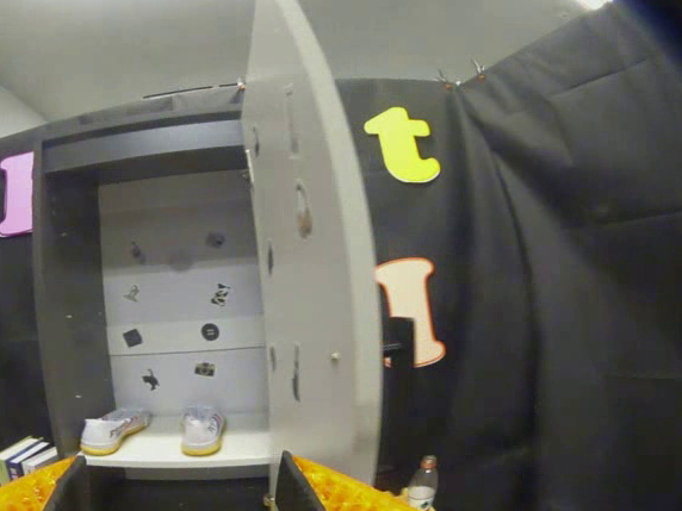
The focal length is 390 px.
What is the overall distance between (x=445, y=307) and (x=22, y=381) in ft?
3.856

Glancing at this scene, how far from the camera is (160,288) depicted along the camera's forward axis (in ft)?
2.562

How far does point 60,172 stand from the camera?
0.592 metres

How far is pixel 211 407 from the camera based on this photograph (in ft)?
2.489

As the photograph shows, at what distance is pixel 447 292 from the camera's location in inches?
42.16

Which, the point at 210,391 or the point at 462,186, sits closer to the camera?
the point at 210,391

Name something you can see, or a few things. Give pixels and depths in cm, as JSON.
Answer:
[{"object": "cabinet", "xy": [66, 341], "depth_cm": 53.3}]

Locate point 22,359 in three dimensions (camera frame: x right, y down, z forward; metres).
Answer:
(-0.803, 0.297, 0.722)

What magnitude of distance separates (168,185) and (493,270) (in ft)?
2.947

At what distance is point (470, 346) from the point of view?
1037 mm

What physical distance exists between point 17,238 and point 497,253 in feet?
4.465

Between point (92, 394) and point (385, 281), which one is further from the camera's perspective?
point (385, 281)

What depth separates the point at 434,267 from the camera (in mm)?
1082

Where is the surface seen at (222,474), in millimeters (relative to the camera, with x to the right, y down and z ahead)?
(-227, 563, 719)

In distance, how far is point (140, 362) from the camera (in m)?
0.737

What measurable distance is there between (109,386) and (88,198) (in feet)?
1.631

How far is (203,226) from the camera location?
0.832m
